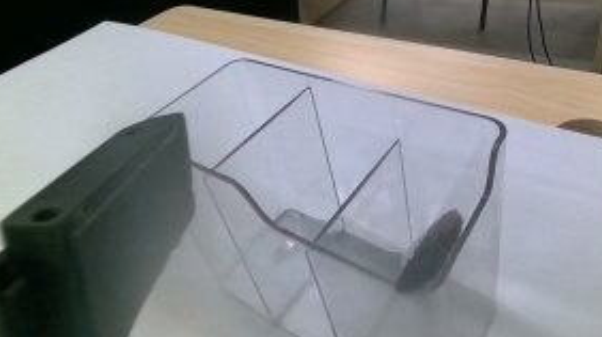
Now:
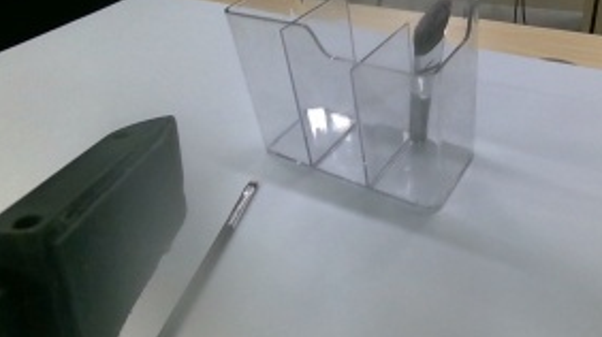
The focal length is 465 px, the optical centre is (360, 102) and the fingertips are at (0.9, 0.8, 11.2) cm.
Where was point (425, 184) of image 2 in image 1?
out of view
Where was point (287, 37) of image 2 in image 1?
[213, 189]
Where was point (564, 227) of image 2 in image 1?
out of view
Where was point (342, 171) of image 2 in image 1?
[312, 335]
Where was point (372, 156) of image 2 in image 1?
[346, 322]
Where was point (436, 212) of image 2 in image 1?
out of view
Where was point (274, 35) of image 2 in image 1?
[199, 181]
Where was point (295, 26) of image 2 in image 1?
[220, 179]
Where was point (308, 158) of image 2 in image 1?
[267, 312]
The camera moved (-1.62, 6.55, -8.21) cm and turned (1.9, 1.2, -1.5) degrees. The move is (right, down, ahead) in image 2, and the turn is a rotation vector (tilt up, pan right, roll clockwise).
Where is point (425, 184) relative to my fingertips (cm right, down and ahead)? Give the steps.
Match in image 1: out of view, so can't triangulate
Estimated depth ≈ 24.1 cm
Right of the camera = (x - centre x) * depth / focal length = (425 - 360) * 24.1 / 465 = 3.4 cm
Down from the camera = (y - centre y) * depth / focal length = (184 - 102) * 24.1 / 465 = 4.2 cm
From the fingertips = (right, down, depth) - fingertips = (3.4, 4.2, 24.1) - (0.9, 0.8, 11.2) = (2.5, 3.4, 12.9) cm
Is that point where the fingertips would close? no
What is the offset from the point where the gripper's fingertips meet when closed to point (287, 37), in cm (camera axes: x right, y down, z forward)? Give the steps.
Match in image 1: (213, 189)
Lens distortion: small
Corrected for the turn = (213, 189) rotated by (-1.9, -1.2, 1.5) degrees = (199, 202)
Parallax in y = 202 - 37 = 165 px
Pixels from centre = 202 - 102 = 100 px
Depth = (focal length * move down - pixels from centre * move ahead) / parallax = (465 * 6.55 - 100 * (-8.21)) / 165 = (3045.75 - (-821)) / 165 = 3866.75 / 165 = 23.4 cm
Right of the camera = (x - centre x) * depth / focal length = (287 - 360) * 23.4 / 465 = -3.7 cm
Down from the camera = (y - centre y) * depth / focal length = (37 - 102) * 23.4 / 465 = -3.3 cm
From the fingertips = (right, down, depth) - fingertips = (-3.7, -3.3, 23.4) - (0.9, 0.8, 11.2) = (-4.6, -4.1, 12.2) cm
Is that point where the fingertips would close? no
